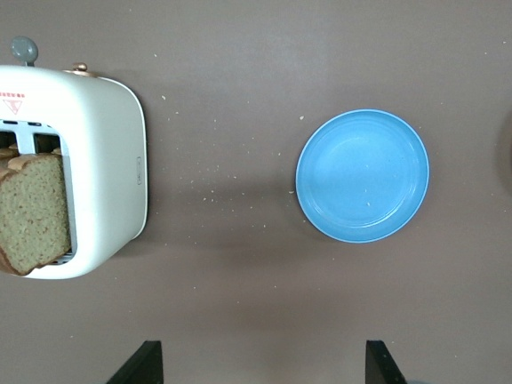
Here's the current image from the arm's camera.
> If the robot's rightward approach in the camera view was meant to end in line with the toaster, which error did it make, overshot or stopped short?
Overshot.
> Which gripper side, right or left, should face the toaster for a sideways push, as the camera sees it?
Left.
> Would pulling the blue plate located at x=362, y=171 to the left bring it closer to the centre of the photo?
Yes.
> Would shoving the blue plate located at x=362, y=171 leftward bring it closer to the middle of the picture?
Yes.
